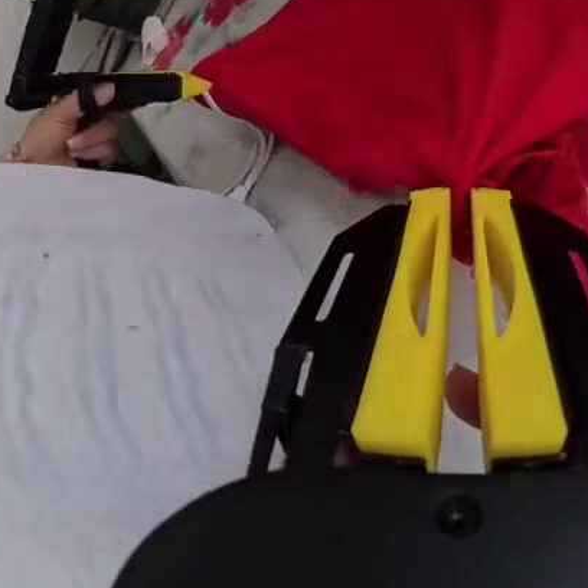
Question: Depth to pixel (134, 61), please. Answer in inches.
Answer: Pixel (134, 61) is at a depth of 32.4 inches.

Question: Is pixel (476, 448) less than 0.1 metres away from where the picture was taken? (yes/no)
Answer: no

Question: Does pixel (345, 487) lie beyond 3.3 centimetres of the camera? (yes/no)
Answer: yes

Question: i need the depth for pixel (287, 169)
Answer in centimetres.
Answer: From the lens, pixel (287, 169) is about 36.2 centimetres away.

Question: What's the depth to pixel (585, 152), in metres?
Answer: The depth of pixel (585, 152) is 0.181 metres.

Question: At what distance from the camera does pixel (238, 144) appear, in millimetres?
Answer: Pixel (238, 144) sits 438 millimetres from the camera.

